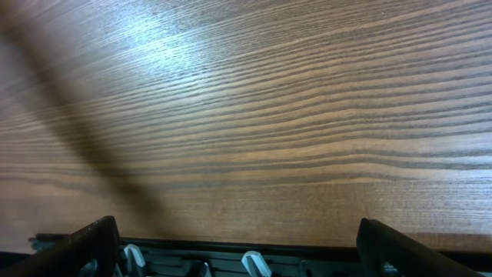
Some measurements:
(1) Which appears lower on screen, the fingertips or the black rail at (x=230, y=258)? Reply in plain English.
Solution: In the photo, the black rail at (x=230, y=258) appears lower than the fingertips.
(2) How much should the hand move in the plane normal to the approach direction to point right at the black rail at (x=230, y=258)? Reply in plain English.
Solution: 18 millimetres to the left and 208 millimetres down to line up with the black rail at (x=230, y=258).
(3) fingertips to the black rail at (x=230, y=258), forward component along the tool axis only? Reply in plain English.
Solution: Approx. 160 millimetres.
